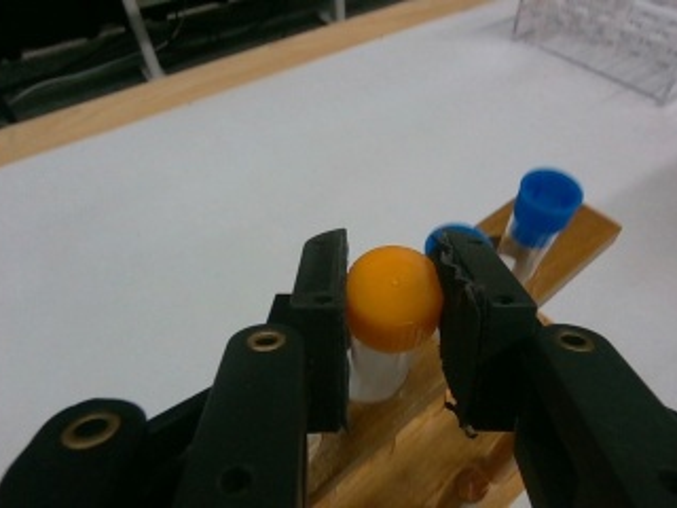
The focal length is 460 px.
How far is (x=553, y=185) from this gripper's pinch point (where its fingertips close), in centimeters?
4.7

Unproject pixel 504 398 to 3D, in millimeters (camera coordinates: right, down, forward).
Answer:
(28, 24, 77)

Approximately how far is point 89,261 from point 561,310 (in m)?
0.272

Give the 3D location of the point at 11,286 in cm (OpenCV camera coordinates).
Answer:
(-19.0, 1.9, 26.9)

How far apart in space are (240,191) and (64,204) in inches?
4.71

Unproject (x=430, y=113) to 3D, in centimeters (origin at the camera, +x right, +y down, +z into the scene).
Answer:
(7.3, -11.2, 36.4)

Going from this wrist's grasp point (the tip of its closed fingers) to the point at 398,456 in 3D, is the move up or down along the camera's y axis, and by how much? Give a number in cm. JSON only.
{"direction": "down", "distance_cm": 7.0}

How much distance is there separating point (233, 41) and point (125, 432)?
202.0 cm

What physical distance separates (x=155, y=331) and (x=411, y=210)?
0.166 meters

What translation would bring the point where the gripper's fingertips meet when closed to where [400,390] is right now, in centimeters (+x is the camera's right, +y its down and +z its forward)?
(0.3, 2.7, 0.2)

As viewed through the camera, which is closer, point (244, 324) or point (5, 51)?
point (244, 324)

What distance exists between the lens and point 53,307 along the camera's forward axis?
0.845ft

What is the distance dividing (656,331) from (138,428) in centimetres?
25.3

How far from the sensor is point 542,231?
110mm

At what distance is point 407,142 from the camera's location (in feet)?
1.119

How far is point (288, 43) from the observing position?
500 mm

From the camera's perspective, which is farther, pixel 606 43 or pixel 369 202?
pixel 606 43

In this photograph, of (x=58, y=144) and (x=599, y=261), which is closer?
(x=599, y=261)

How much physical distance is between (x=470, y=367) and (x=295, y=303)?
0.102 feet

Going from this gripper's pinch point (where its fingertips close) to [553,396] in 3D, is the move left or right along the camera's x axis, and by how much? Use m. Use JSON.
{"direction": "right", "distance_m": 0.016}

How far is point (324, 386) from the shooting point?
80 mm

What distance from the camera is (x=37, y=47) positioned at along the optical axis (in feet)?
5.962

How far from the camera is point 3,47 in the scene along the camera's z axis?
5.779 ft

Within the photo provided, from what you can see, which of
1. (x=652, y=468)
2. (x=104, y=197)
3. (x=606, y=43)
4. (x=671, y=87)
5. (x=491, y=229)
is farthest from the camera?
(x=606, y=43)

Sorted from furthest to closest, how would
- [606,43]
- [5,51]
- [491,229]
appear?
[5,51]
[606,43]
[491,229]

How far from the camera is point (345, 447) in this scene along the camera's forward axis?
10.5cm

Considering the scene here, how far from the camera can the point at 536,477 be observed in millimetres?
68
